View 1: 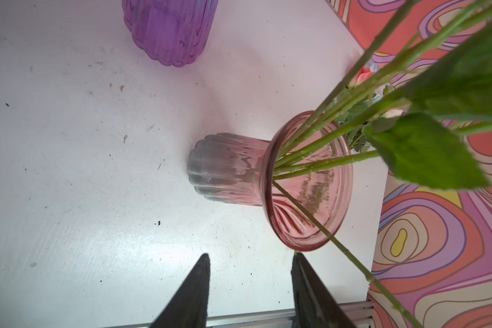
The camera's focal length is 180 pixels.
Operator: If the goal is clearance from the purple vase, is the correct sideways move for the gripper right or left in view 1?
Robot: right
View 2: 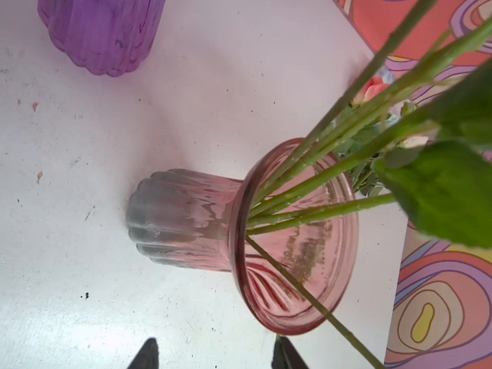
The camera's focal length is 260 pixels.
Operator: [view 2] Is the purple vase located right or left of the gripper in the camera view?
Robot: left
